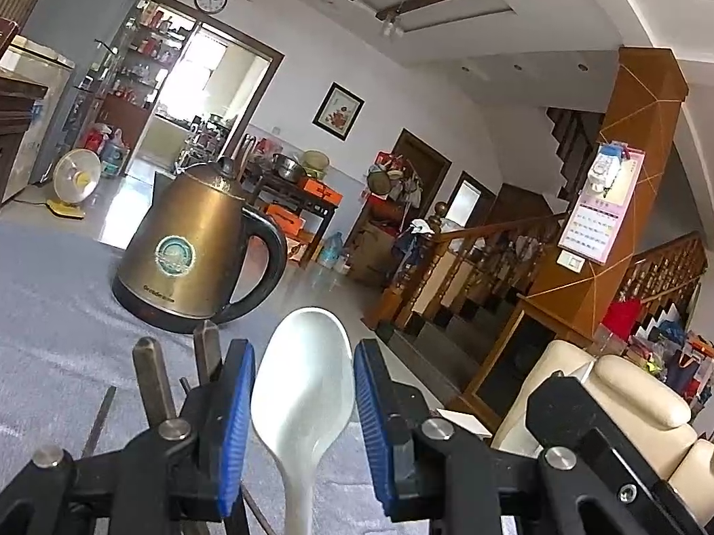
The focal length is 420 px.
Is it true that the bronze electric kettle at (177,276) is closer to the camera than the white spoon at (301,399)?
no

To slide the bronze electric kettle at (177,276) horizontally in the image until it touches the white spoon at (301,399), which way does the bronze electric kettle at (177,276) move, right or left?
right

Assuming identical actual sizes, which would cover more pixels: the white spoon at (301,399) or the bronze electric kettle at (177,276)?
the white spoon

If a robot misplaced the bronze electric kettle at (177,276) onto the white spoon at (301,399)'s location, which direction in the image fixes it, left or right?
left

